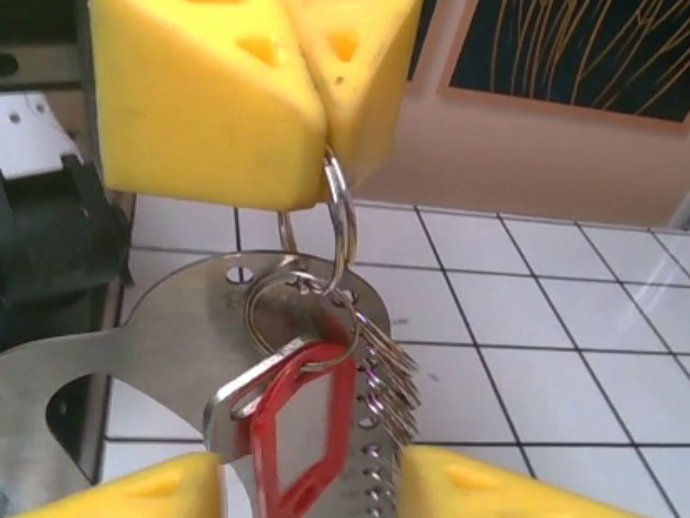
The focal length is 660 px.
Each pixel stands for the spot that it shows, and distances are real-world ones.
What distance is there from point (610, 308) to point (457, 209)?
0.622 ft

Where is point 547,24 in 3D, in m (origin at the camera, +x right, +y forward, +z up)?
(0.215, 0.708, 0.250)

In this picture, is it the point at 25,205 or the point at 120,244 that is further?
the point at 120,244

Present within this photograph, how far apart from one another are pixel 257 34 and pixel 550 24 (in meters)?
0.703

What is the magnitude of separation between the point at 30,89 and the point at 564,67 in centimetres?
69.7

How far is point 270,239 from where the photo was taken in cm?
62.6

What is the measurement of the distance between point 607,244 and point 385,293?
31.1 cm

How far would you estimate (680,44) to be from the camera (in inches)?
29.58

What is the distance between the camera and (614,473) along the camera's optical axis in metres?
0.505

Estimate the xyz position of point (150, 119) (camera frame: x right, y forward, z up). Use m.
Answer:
(-0.027, 0.088, 0.019)

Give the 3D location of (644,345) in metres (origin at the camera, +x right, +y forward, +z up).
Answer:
(0.278, 0.636, -0.081)

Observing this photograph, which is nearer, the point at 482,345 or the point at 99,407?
the point at 99,407

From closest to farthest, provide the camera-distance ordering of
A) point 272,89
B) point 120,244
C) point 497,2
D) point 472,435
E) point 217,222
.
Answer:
point 272,89, point 120,244, point 472,435, point 217,222, point 497,2

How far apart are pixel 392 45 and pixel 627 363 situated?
0.588m

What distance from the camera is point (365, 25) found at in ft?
0.293

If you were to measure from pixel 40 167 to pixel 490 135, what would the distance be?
21.21 inches

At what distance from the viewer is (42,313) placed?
1.256ft

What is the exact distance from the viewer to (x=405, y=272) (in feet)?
2.091

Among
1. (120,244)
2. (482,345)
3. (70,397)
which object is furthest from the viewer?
(482,345)

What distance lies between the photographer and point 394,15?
9.2 cm

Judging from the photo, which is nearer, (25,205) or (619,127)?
(25,205)

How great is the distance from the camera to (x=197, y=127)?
0.085 m

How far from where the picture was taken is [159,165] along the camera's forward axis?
0.092 meters
